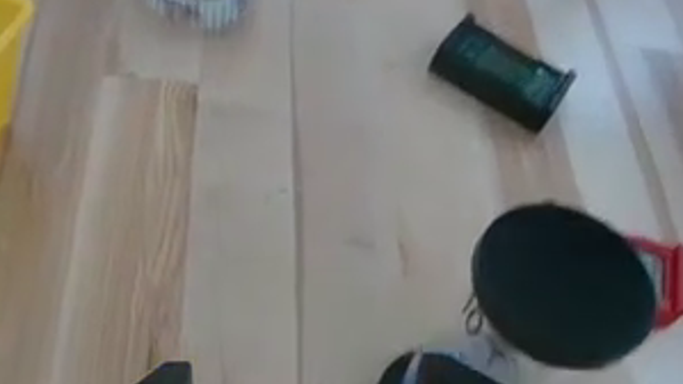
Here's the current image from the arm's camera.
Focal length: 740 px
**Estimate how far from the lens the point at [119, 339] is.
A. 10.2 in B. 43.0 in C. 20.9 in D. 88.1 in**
A. 10.2 in

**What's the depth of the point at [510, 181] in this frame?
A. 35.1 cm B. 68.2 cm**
A. 35.1 cm

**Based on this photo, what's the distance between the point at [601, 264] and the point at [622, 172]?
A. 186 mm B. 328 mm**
A. 186 mm

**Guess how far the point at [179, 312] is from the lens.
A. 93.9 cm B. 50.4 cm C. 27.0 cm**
C. 27.0 cm

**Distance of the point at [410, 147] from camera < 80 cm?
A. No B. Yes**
B. Yes

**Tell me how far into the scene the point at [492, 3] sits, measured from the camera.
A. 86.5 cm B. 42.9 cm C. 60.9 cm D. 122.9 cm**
B. 42.9 cm

